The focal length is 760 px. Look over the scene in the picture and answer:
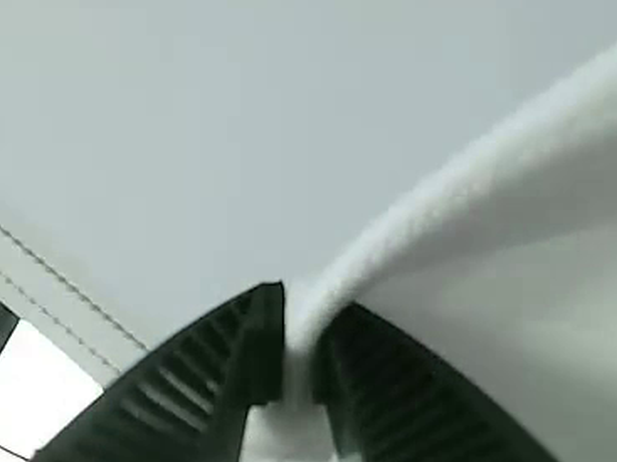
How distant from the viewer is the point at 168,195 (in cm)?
71.7

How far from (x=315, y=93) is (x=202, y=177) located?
0.450 feet

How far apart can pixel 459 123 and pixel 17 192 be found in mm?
471

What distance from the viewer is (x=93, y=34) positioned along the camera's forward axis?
2.377 feet

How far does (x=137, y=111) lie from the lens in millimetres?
718

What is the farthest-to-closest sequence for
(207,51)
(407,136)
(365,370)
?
(207,51) > (407,136) > (365,370)

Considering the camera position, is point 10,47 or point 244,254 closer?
point 244,254

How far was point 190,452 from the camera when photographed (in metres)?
0.094

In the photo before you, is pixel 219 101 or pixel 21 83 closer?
pixel 219 101

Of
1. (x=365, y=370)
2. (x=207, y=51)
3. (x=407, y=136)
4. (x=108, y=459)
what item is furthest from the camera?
(x=207, y=51)

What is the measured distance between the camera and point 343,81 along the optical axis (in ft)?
2.048

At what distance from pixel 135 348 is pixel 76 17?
0.326m

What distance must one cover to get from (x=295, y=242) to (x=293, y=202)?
3.5 centimetres

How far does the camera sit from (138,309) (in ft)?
2.458

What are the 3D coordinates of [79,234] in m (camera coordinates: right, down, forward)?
(-0.228, 0.003, 0.770)

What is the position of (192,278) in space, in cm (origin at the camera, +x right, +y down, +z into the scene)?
(-10.8, 4.3, 71.7)

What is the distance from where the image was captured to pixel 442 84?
0.589 m

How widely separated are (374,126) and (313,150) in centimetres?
5.9

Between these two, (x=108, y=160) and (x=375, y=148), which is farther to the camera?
(x=108, y=160)

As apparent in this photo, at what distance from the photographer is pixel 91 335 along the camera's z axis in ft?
2.533

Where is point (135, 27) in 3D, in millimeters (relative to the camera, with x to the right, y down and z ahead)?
(-162, -190, 703)

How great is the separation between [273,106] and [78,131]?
21.9 cm

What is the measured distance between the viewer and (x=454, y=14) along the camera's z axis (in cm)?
57.8
